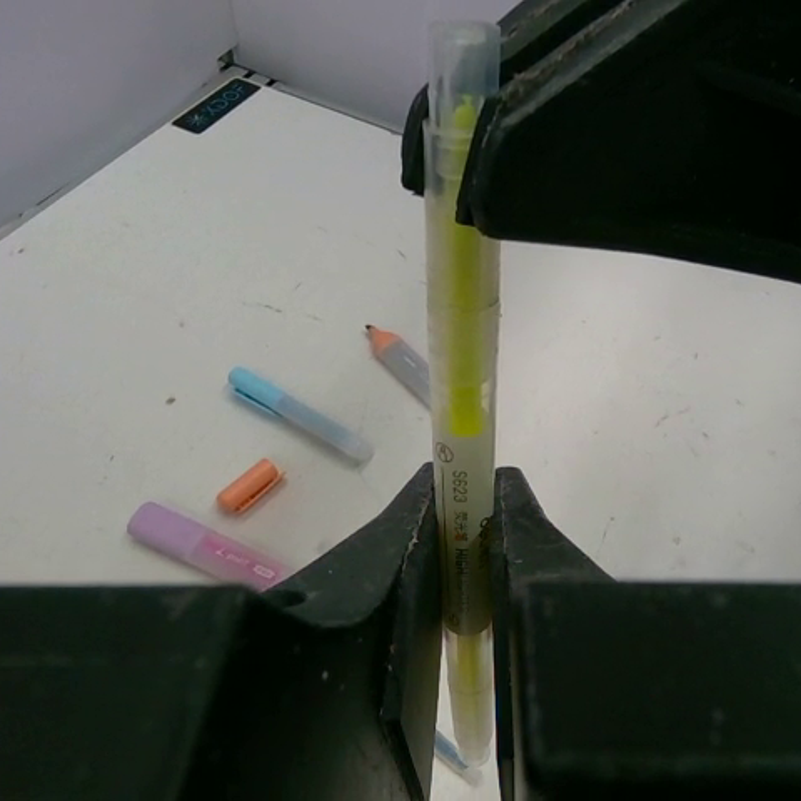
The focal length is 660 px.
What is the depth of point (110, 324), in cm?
50.1
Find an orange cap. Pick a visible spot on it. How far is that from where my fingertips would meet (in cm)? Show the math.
Where the fingertips would meet: at (472, 480), depth ≈ 14.9 cm
Orange cap: at (262, 476), depth ≈ 42.9 cm
Forward = object depth - fingertip depth = 42.9 - 14.9 = 28.0 cm
Right of the fingertips ≈ -14.8 cm
Down from the fingertips ≈ 2.9 cm
Distance = √(forward² + right² + down²) = √(28.0² + (-14.8)² + 2.9²) = 31.8 cm
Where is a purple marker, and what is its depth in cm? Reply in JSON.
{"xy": [181, 538], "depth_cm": 40.0}
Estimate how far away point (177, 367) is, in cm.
48.8
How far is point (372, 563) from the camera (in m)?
0.088
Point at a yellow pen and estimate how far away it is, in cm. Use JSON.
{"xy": [463, 70], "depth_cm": 7.9}
